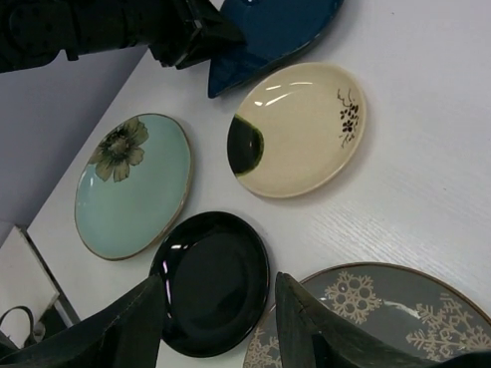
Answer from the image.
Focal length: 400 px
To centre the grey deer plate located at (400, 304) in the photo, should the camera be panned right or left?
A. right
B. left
A
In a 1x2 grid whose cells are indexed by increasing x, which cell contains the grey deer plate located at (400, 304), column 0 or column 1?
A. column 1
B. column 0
A
